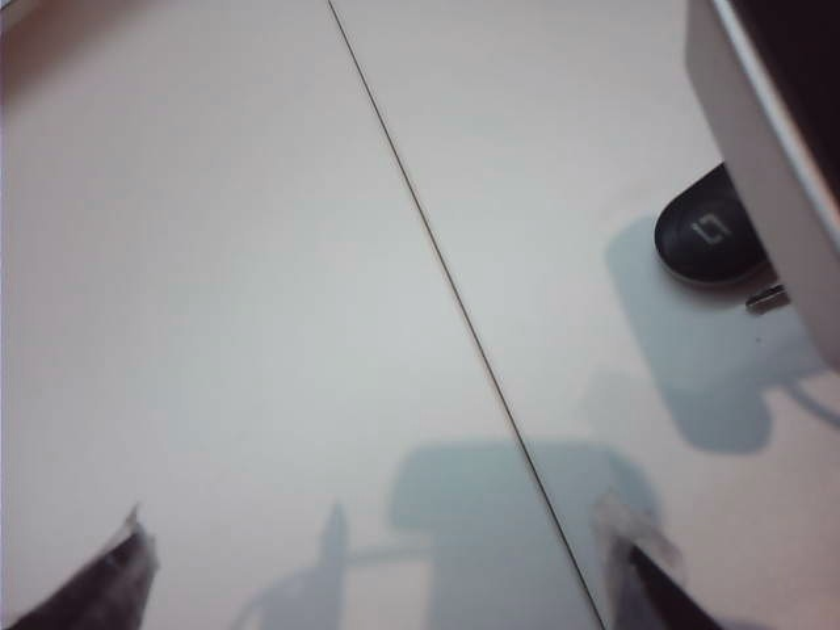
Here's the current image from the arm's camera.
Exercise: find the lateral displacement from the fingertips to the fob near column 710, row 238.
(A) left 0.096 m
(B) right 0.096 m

B

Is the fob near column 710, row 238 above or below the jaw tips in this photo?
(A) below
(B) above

B

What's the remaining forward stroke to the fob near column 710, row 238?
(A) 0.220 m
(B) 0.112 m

B

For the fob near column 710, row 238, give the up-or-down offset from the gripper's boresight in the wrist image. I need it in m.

up 0.010 m

